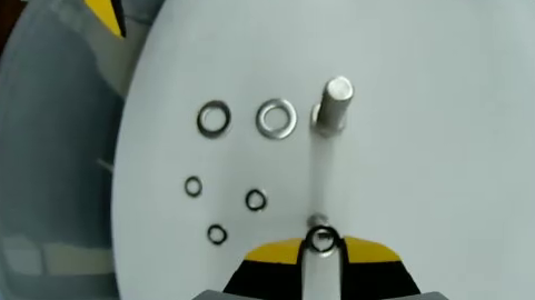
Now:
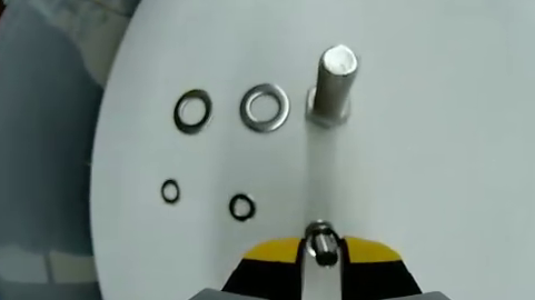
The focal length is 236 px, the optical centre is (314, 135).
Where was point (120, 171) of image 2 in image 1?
[144, 169]
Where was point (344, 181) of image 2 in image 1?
[340, 181]
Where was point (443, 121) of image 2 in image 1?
[426, 133]
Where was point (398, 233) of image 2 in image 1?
[384, 226]
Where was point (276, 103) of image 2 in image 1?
[285, 115]
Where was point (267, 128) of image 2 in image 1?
[278, 136]
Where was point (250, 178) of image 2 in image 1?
[263, 177]
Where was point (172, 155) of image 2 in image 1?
[195, 156]
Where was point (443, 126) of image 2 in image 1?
[425, 137]
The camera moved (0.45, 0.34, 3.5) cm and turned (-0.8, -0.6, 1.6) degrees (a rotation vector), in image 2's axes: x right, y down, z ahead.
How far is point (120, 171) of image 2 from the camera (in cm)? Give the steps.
In image 1: (144, 169)
Lens distortion: too large to triangulate
Estimated depth ~ 14.7 cm
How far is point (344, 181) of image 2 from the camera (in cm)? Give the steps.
In image 1: (340, 181)
Lens distortion: small
Without the rotation = (340, 181) rotated by (0.8, 0.6, -1.6) degrees = (344, 177)
Shift in y = 177 - 181 = -4 px, too small to triangulate
Estimated depth ~ 15.3 cm
